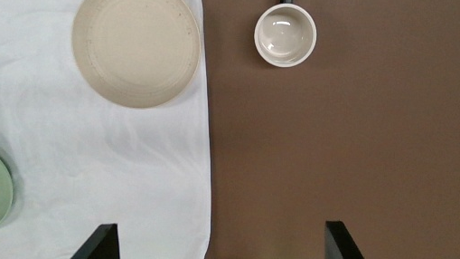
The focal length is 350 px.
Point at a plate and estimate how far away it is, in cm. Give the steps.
Position in the image: (136, 31)
Endpoints: (72, 42), (200, 42)
Size in pixels = 200 - 72 = 128 px
True size ~ 22.2 cm
Depth = focal length * true size / size in pixels = 350 * 22.2 / 128 = 60.7 cm
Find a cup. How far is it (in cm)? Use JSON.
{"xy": [286, 33], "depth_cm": 60.5}
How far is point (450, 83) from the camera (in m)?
0.622
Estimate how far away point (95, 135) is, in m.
0.655
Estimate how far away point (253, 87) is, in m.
0.636
